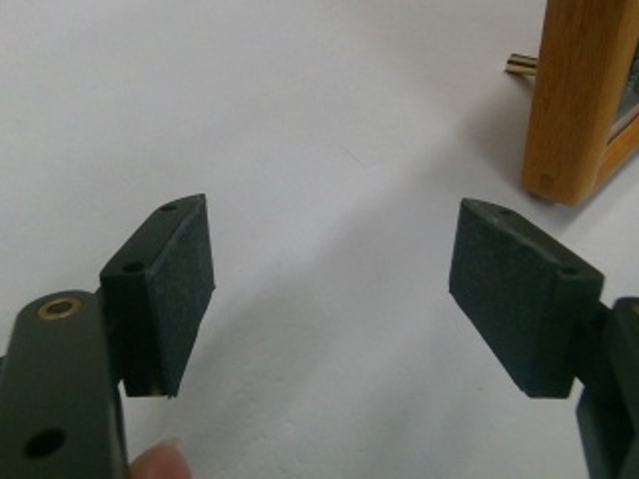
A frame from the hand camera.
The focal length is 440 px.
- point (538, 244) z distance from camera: 8.1 cm
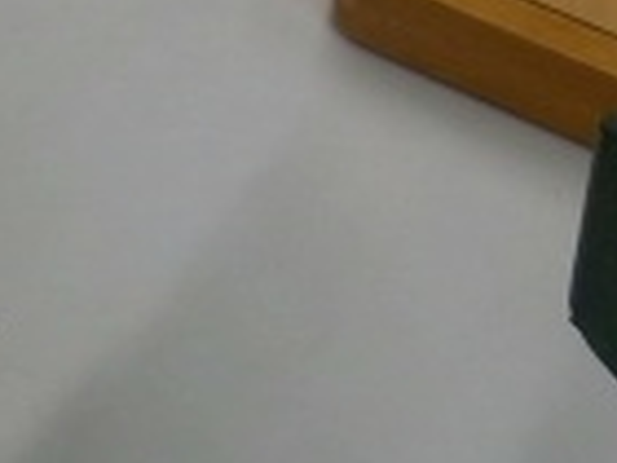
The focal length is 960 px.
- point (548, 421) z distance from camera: 15.7 cm
